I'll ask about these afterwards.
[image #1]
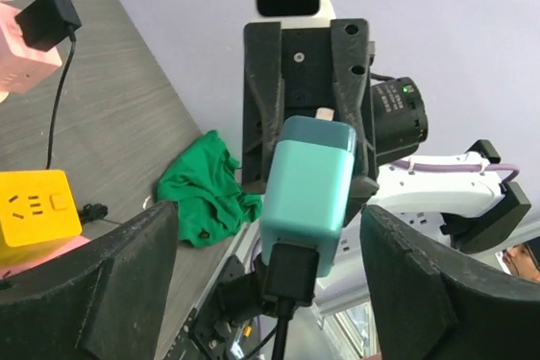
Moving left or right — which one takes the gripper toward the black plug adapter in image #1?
left
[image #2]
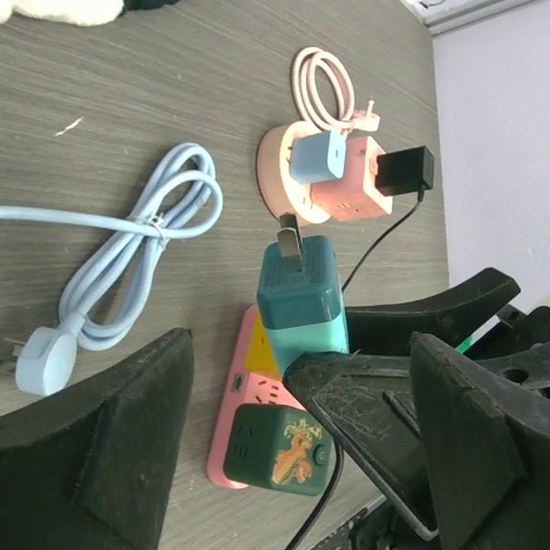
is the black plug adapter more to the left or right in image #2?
right
